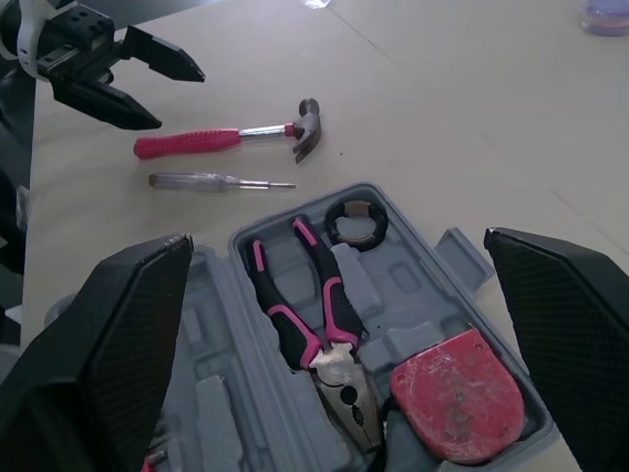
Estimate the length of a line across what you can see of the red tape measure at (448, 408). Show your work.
Actual size ≈ 5.8 cm
Edge pixels: (415, 430), (507, 371)
Apparent size = √((507 − 415)² + (430 − 371)²) = 109 px
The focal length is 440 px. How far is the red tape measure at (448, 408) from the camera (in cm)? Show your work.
Distance from the camera = focal length × actual size ÷ apparent size = 440 × 5.8 ÷ 109 = 23.4 cm
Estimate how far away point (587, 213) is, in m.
0.32
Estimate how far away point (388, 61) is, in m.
0.50
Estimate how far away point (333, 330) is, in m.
0.25
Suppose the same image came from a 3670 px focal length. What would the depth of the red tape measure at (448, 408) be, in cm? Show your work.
Distance from the camera = focal length × actual size ÷ apparent size = 3670 × 5.8 ÷ 109 = 195.3 cm
